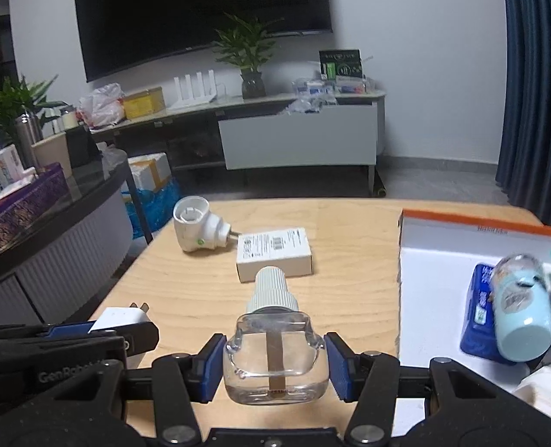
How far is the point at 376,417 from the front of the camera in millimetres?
56

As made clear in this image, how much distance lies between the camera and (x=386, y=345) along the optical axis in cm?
21.9

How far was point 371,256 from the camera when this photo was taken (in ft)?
1.063

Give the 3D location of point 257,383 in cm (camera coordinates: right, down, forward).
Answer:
(-0.6, 5.6, 10.3)

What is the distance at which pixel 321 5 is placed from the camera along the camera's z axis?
3.810ft

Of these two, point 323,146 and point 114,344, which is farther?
point 323,146

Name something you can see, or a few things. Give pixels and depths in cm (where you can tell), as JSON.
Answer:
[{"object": "orange-rimmed tray", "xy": [483, 227], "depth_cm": 28.2}, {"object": "clear glass refill bottle", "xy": [274, 350]}, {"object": "blue packet", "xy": [476, 306], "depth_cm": 19.7}, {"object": "pale blue bottle", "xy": [524, 306], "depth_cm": 14.3}]

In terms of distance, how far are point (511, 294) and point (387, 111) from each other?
1.440 m

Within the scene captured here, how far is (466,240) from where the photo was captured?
294 millimetres

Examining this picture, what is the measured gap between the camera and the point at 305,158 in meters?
1.151

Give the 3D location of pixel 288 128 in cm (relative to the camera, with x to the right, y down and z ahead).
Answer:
(4.5, -33.5, 110.0)

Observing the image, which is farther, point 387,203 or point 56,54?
point 56,54

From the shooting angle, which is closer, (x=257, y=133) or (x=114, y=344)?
(x=114, y=344)

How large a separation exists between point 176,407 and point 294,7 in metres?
1.503

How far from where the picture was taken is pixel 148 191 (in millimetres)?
1168

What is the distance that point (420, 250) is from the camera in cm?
31.6

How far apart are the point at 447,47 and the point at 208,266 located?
1.491 metres

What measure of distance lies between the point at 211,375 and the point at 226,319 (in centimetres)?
17.4
